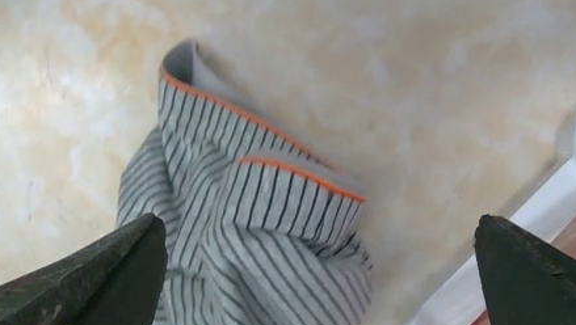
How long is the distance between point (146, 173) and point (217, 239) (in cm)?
11.3

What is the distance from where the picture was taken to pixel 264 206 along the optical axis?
0.828ft

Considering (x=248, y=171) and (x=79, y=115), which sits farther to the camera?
(x=79, y=115)

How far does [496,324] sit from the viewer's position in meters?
0.129

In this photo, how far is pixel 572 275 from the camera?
9.6 centimetres

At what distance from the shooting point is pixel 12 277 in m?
0.356

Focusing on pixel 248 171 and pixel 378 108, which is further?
pixel 378 108

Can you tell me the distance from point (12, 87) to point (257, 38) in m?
0.159

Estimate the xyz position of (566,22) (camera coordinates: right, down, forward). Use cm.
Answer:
(20.1, -10.1, 38.9)

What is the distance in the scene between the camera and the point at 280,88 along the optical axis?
0.378 m

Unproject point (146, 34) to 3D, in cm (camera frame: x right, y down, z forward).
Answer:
(-9.3, -8.5, 38.3)

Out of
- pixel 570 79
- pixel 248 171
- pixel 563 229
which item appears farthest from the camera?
pixel 570 79

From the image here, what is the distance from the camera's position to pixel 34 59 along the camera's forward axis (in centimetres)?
37.9

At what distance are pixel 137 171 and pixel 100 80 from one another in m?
0.068

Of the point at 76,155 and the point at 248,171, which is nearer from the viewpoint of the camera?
the point at 248,171

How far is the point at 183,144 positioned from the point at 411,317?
17.5cm

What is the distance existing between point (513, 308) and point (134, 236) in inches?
3.29

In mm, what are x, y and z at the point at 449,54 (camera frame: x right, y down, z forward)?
(112, -75, 383)

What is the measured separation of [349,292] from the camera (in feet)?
0.944

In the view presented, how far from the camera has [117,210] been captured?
14.28 inches

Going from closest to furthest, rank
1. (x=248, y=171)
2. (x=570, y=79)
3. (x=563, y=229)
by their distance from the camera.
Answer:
(x=248, y=171)
(x=563, y=229)
(x=570, y=79)

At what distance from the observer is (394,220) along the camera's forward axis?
0.363 m

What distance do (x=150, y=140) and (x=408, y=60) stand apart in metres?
0.178
